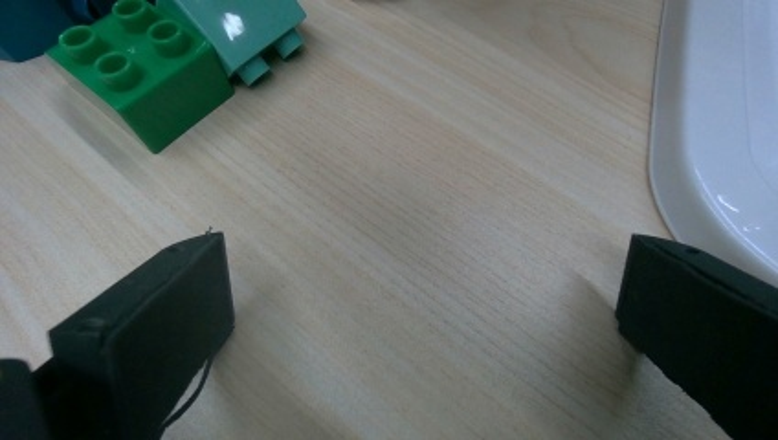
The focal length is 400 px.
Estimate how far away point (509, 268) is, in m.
0.10
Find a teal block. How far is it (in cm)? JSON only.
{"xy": [246, 26], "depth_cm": 11.7}
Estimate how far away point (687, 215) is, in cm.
10.3
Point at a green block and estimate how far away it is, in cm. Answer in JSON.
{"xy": [138, 59], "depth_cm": 10.9}
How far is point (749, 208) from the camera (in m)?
0.10
